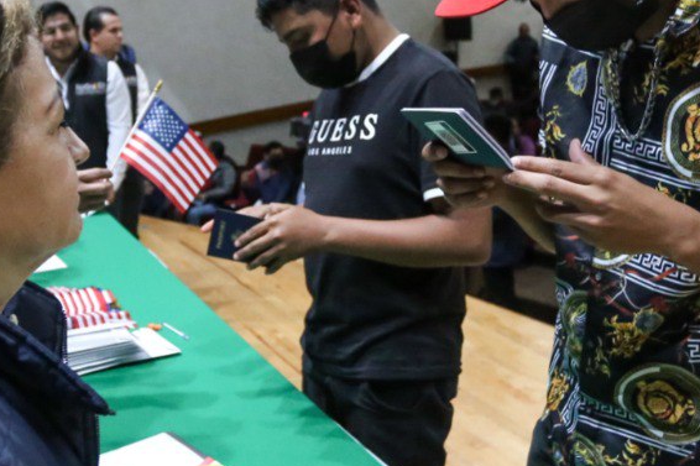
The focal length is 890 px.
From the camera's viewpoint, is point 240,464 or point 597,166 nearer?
point 597,166

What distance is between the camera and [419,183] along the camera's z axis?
1.70m

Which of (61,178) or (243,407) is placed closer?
(61,178)

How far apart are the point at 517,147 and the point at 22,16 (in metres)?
6.22

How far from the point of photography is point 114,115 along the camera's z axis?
188 inches

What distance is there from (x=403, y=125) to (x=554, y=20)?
0.53m

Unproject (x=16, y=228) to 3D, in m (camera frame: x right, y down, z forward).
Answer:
(-0.28, 0.00, 0.72)

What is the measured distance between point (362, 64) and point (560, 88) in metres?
0.55

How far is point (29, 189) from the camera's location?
0.72 metres

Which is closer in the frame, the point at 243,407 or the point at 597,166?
the point at 597,166

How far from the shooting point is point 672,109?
114 centimetres

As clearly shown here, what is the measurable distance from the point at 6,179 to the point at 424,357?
114cm

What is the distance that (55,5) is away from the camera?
16.8ft

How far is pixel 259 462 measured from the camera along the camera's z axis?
149 cm

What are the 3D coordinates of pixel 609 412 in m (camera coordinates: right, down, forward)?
(0.35, 0.24, 1.23)

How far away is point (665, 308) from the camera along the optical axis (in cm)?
115

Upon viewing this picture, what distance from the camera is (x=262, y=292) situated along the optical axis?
4933 millimetres

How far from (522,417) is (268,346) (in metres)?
1.23

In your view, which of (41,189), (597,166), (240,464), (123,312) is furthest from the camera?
(123,312)

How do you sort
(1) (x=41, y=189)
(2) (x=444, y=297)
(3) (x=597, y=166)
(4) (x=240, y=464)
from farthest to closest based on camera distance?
(2) (x=444, y=297) → (4) (x=240, y=464) → (3) (x=597, y=166) → (1) (x=41, y=189)

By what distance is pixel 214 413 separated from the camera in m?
1.69

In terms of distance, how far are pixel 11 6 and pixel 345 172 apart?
3.47 ft

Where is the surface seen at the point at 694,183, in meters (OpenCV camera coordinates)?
(0.42, -0.06, 1.12)
